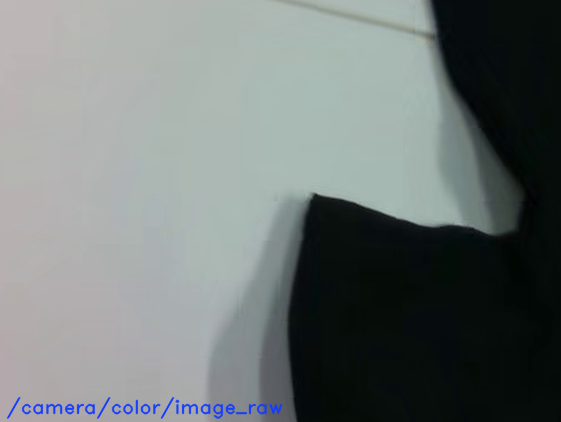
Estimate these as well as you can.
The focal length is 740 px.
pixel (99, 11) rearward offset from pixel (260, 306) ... 54 millimetres.
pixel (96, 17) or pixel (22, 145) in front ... Pixel (22, 145).
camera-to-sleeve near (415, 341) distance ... 244 millimetres.
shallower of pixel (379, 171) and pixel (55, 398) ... Pixel (55, 398).
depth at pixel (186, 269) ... 238 millimetres.
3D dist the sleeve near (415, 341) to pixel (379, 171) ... 72 millimetres.
